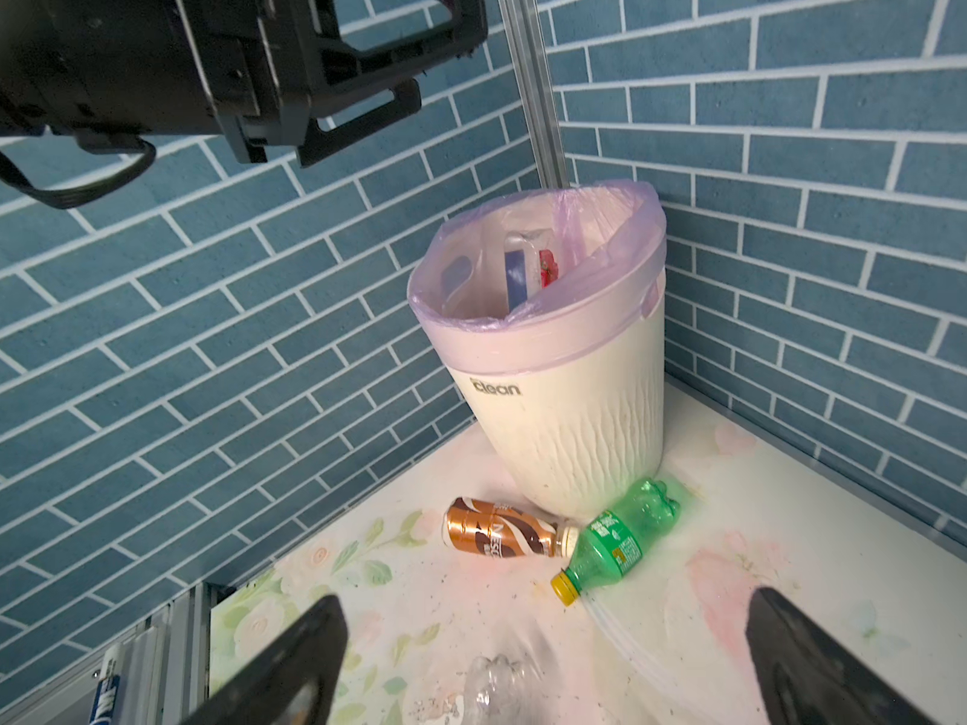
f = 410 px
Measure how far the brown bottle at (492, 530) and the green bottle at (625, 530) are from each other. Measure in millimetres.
155 millimeters
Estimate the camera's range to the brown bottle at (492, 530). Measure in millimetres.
482 millimeters
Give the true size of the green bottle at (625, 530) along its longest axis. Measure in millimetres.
158 millimeters
